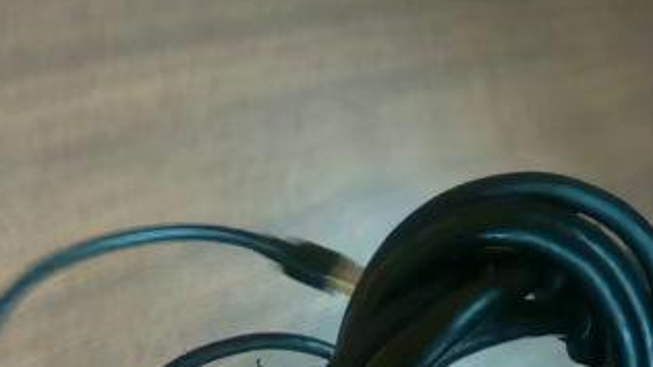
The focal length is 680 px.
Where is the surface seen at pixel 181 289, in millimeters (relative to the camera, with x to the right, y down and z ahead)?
(-67, 48, 307)

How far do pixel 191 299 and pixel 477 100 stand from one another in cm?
22.6

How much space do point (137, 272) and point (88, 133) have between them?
2.62 inches

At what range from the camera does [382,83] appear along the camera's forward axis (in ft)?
1.293

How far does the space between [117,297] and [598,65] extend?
1.260 ft

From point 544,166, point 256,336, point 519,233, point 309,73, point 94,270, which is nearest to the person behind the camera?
point 519,233

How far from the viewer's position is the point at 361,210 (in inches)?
14.42

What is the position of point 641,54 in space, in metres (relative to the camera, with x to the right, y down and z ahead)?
(0.248, -0.101, 0.532)

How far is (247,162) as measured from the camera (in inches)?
13.33

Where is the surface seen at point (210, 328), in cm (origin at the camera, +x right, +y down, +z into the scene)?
(-5.4, 6.7, 30.8)

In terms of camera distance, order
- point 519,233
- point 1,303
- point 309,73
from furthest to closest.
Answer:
point 309,73 > point 1,303 > point 519,233

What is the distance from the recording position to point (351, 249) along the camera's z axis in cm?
35.6

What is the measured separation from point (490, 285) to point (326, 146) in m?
0.260

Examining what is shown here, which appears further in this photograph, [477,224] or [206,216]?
[206,216]

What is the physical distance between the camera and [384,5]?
410 millimetres

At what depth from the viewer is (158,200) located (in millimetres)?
311

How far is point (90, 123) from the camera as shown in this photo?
0.999 ft

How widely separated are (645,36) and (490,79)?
0.188 metres

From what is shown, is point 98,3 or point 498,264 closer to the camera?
point 498,264

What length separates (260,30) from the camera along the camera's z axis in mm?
362

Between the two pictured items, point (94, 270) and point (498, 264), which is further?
point (94, 270)

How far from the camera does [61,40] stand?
0.308 metres

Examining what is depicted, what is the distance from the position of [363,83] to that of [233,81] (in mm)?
81
